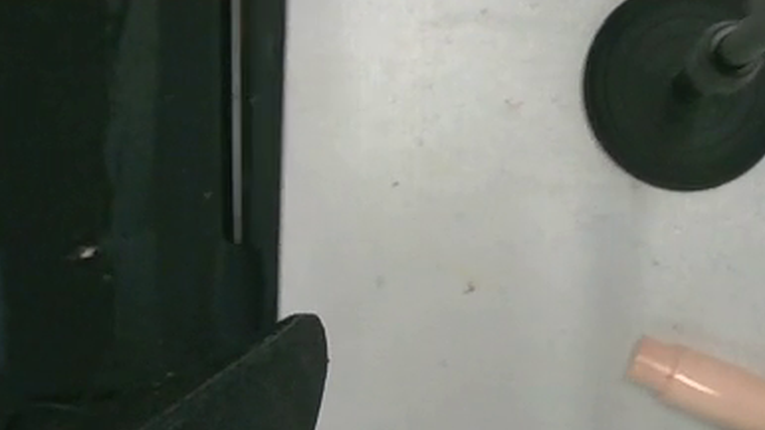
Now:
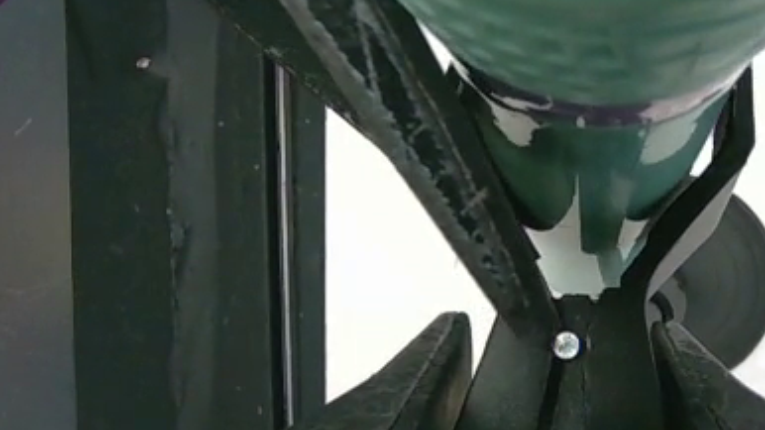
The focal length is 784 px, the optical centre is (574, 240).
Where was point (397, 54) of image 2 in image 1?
moved
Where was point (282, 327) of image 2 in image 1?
[233, 108]
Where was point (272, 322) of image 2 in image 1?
[222, 101]
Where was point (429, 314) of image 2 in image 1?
[397, 100]
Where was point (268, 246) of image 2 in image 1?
[220, 19]
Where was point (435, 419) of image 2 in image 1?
on the gripper
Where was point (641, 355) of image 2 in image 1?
moved
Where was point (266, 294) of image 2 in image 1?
[217, 71]
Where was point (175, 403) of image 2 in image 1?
[109, 184]
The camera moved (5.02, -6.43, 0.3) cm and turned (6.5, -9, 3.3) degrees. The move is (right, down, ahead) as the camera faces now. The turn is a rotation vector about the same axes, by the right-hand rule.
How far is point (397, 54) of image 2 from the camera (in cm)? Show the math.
Match in image 1: it moved, so can't triangulate
Depth ≈ 6.2 cm
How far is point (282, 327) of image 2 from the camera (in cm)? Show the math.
Match in image 1: (233, 108)
Lens distortion: small
Corrected for the turn = (233, 108) rotated by (-6.5, 9, -3.3) degrees = (370, 218)
Parallax in y = 218 − 327 = -109 px
Pixels from centre = 218 − 240 = -22 px
Depth = (focal length × move down − pixels from centre × move ahead) / parallax = (784 × (-6.43) − (-22) × 0.3) / (-109) = (-5041.12 − (-6.6)) / (-109) = -5034.52 / (-109) = 46.2 cm
